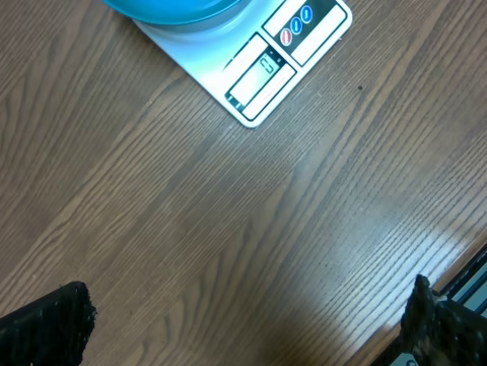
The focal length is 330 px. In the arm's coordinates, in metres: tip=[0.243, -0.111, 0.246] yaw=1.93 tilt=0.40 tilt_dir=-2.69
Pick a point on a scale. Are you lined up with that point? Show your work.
Scale: pixel (249, 51)
Where the gripper would land: (262, 202)
Gap right in the image ≈ -0.014 m
Gap up in the image ≈ 0.150 m
Image right, in the arm's axes = (cos(yaw), sin(yaw)) = (cos(1.93), sin(1.93)) = (-0.352, 0.936)
Image up, in the arm's axes = (-sin(yaw), cos(yaw)) = (-0.936, -0.352)
Move = gap right × image right + gap up × image up = -0.014 × (-0.352, 0.936) + 0.150 × (-0.936, -0.352) = (-0.135, -0.066) m
New position = tip + move = (0.243, -0.111) + (-0.135, -0.066) = (0.108, -0.177) m
Distance to move = √((-0.135)² + (-0.066)²) = 0.150 m
Lined up (within 0.02 m)? 0.150 ≥ 0.02, so no
